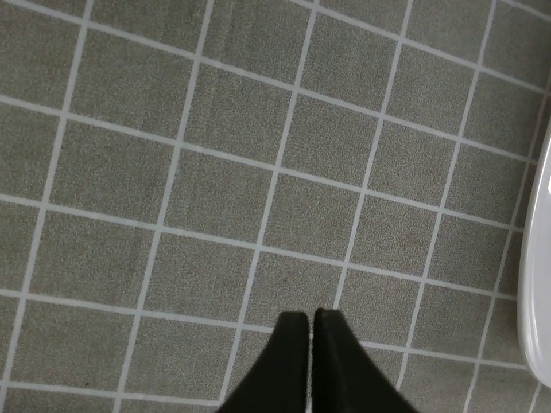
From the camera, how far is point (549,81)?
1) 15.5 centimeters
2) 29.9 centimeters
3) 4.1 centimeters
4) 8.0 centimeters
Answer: 2
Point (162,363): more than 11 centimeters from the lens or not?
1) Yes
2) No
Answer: 1
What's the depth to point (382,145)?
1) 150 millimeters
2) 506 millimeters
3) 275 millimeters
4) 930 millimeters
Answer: 3
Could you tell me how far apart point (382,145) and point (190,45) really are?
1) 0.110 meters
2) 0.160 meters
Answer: 1
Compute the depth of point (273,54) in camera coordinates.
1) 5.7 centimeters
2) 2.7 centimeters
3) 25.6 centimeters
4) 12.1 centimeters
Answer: 3
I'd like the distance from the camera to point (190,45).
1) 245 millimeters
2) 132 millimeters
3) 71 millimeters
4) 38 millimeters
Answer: 1
